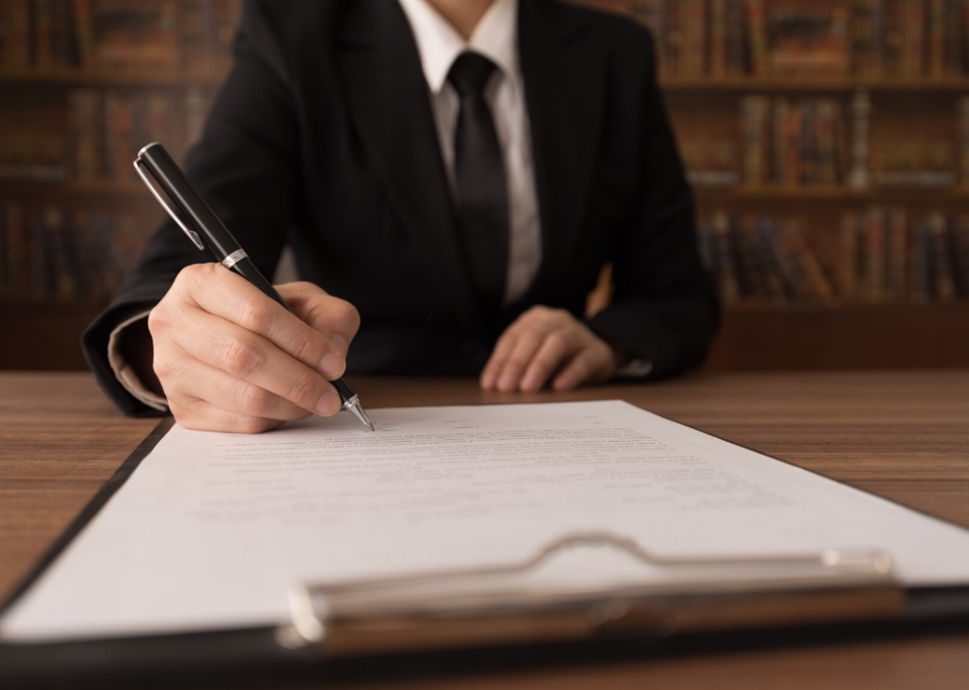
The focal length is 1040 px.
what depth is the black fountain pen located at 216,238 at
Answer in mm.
I'd say 364 mm.
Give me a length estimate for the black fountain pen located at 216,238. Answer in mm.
126 mm end to end.
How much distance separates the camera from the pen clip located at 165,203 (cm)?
The camera is 37.8 cm from the pen clip located at 165,203.
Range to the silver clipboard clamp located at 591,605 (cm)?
The depth is 20.7 cm.
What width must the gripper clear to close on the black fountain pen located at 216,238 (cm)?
Something like 1.2 cm.
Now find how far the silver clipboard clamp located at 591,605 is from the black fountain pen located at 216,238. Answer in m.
0.214 m
